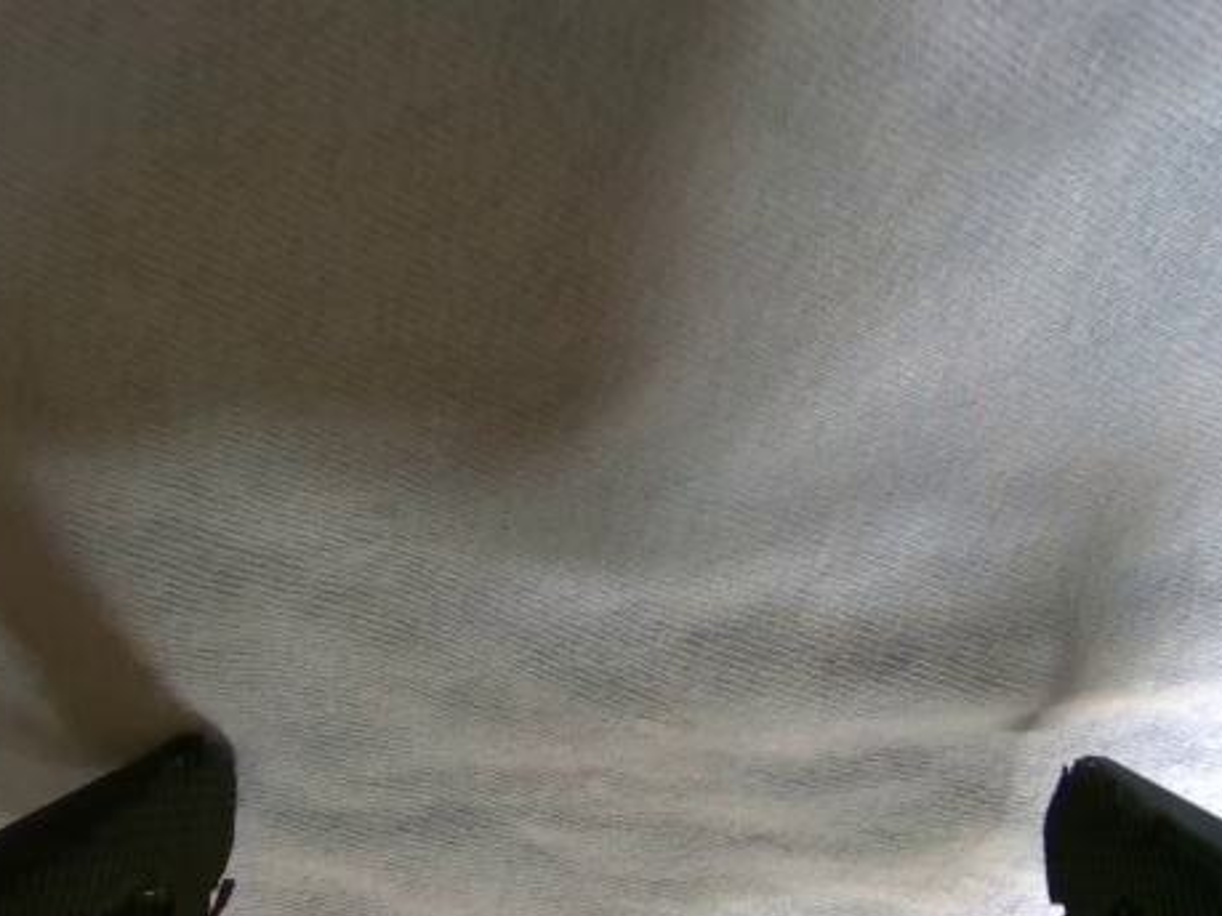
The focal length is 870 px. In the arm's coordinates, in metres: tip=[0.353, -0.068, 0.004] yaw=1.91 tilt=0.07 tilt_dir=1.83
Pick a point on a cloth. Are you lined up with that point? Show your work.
Cloth: pixel (701, 422)
Spot straight below the gripper: (634, 741)
Error right in the image ≈ 0.006 m
Error up in the image ≈ 0.040 m
Image right, in the arm's axes = (cos(yaw), sin(yaw)) = (cos(1.91), sin(1.91)) = (-0.333, 0.943)
Image up, in the arm's axes = (-sin(yaw), cos(yaw)) = (-0.943, -0.333)
Move = error right × image right + error up × image up = 0.006 × (-0.333, 0.943) + 0.040 × (-0.943, -0.333) = (-0.040, -0.008) m
New position = tip + move = (0.353, -0.068) + (-0.040, -0.008) = (0.313, -0.076) m
Length of the move = √((-0.040)² + (-0.008)²) = 0.041 m
Lined up (within 0.02 m)? 0.041 ≥ 0.02, so no
